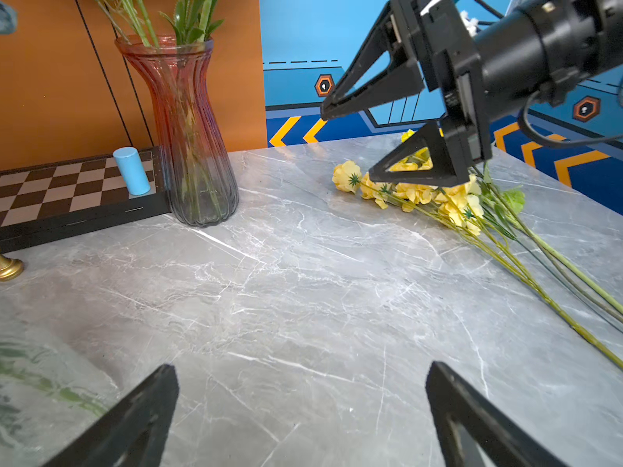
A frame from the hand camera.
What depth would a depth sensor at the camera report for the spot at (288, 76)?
about 53 cm
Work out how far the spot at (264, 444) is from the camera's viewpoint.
about 21 cm
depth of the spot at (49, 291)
about 30 cm
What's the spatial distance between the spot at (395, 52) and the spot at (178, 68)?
about 22 cm
